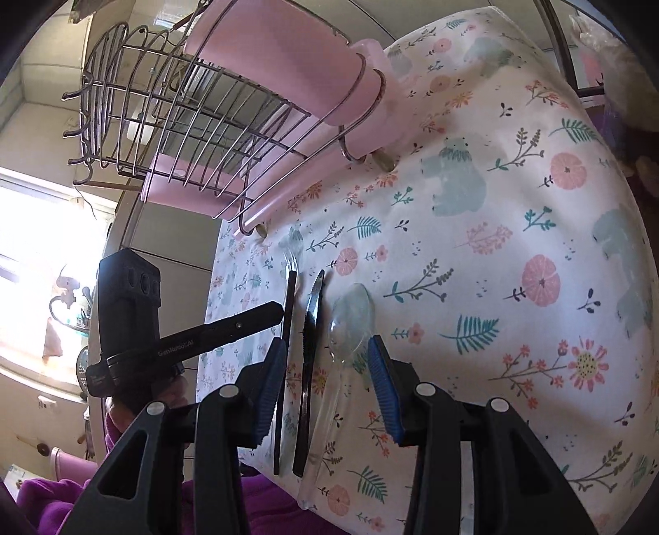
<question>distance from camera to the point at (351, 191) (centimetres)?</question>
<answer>20.3 cm.</answer>
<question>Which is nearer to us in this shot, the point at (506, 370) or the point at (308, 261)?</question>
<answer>The point at (506, 370).</answer>
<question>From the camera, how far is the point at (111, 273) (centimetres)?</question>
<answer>14.2 cm.</answer>
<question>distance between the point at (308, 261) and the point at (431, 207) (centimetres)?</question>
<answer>11.8 cm.</answer>
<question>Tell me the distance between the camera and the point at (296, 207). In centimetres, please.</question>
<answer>25.9 cm.</answer>
